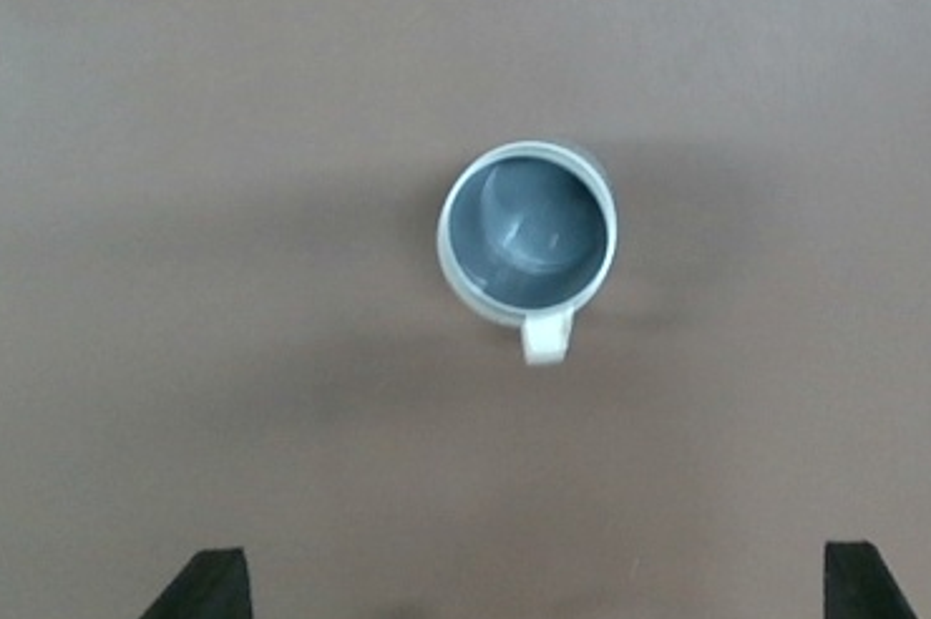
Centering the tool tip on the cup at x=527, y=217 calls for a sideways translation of 2.7 cm left.
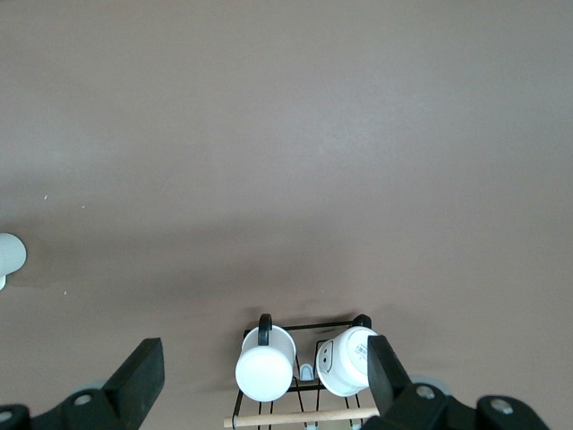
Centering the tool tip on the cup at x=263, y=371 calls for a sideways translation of 2.4 cm left.
